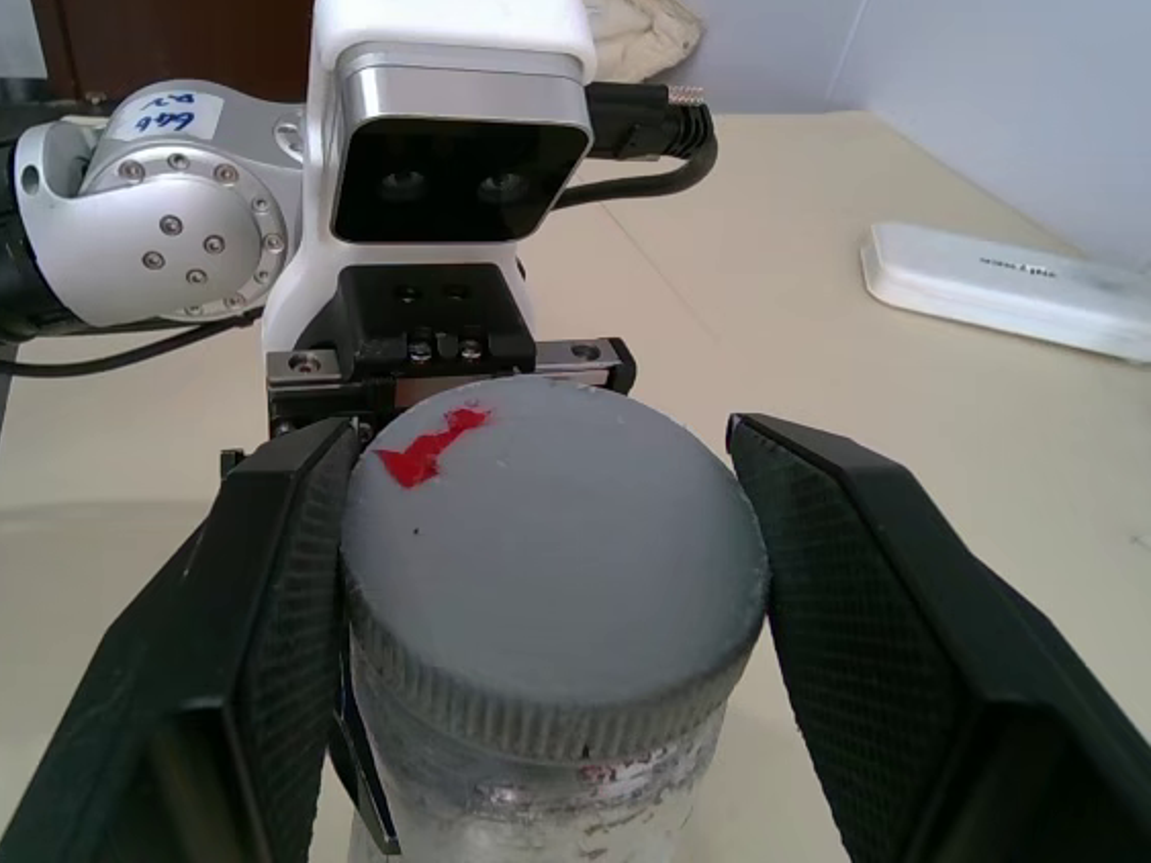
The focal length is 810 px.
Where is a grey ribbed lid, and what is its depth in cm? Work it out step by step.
Position in the image: (548, 559)
Edges: (344, 532), (764, 611)
Size in pixels = sqrt((764 - 344)^2 + (611 - 532)^2) = 427 px
Actual size ≈ 4.5 cm
Distance from the camera = focal length * actual size / size in pixels = 810 * 4.5 / 427 = 8.5 cm
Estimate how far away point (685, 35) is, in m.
1.07
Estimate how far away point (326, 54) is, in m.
0.13
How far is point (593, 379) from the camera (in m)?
0.17
